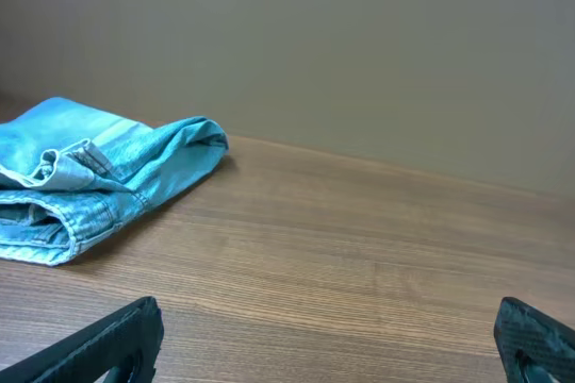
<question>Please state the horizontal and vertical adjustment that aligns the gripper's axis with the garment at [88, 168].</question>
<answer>The gripper should go 21.9 centimetres to the left and 4.5 centimetres down.</answer>
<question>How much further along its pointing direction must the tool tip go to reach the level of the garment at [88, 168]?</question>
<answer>Something like 21.6 centimetres.</answer>
